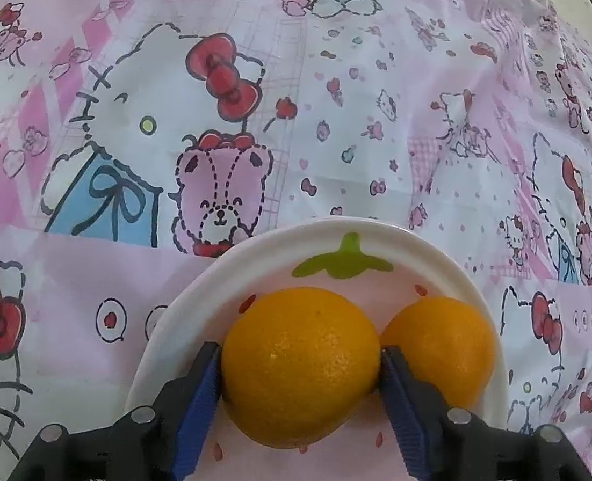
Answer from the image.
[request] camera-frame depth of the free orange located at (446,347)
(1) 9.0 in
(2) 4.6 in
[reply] 2
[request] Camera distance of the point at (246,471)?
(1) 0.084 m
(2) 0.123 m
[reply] 2
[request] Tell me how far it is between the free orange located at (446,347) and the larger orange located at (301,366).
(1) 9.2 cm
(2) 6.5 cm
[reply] 2
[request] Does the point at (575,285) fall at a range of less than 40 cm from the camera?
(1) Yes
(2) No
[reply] 1
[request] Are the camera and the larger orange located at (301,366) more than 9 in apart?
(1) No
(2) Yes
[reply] 1
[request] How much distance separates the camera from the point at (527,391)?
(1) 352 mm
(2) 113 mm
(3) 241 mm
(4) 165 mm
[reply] 4
